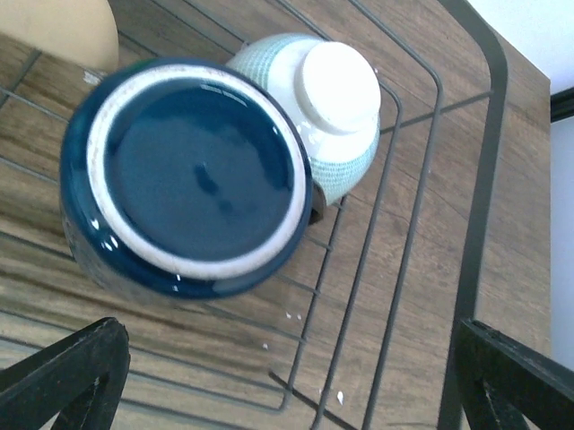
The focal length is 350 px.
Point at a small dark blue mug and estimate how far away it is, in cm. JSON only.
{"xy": [186, 183], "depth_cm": 10.7}
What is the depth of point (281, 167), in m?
0.125
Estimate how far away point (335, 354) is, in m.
0.187
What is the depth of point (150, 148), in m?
0.103
